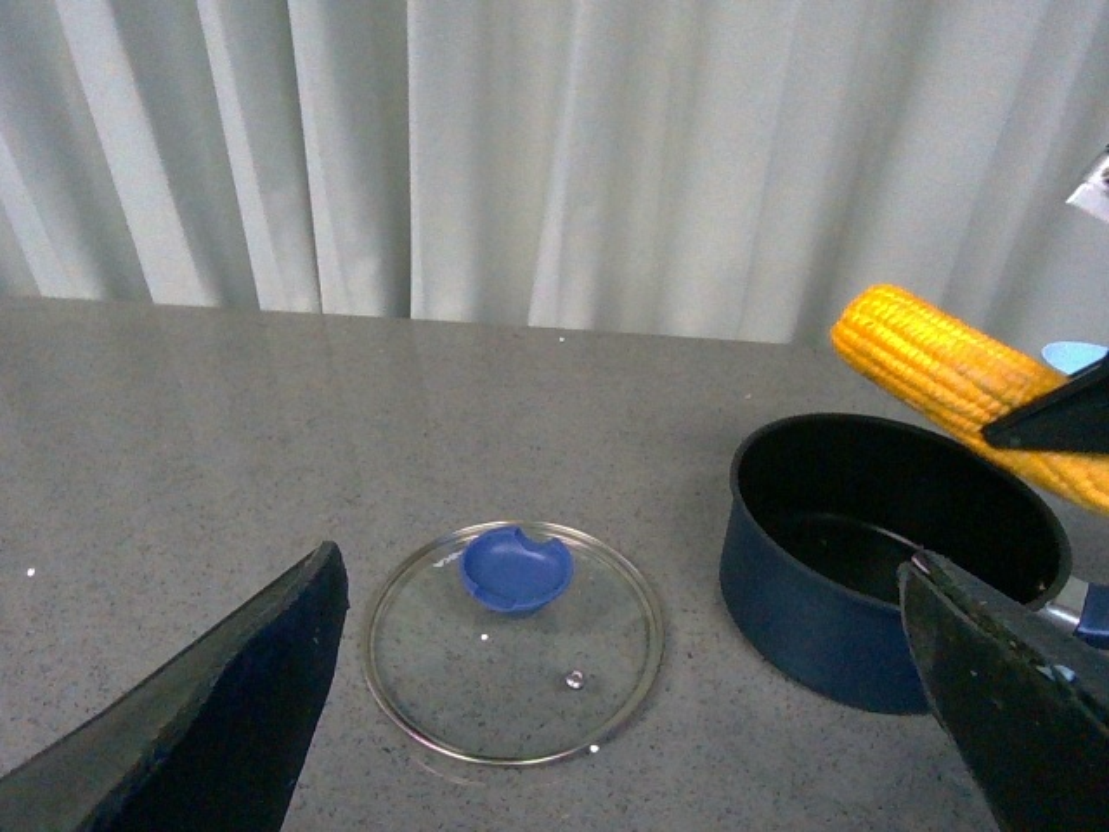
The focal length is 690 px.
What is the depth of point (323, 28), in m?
0.586
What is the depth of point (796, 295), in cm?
70.4
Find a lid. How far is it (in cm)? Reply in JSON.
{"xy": [515, 640], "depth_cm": 39.0}
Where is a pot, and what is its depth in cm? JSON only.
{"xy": [884, 555], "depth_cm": 45.2}
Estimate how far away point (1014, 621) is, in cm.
8.0
